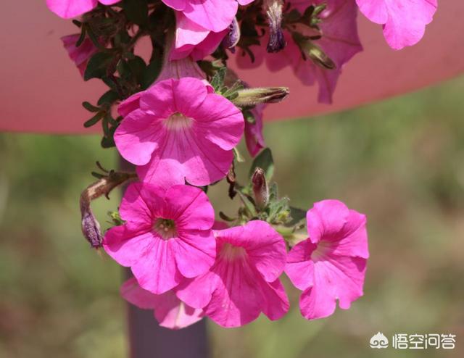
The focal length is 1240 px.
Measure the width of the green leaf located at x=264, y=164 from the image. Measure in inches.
0.5

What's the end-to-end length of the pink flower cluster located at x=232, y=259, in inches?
4.7

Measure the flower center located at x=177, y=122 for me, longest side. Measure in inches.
0.5

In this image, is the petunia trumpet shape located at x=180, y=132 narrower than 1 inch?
No.

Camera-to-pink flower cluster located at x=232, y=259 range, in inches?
22.6

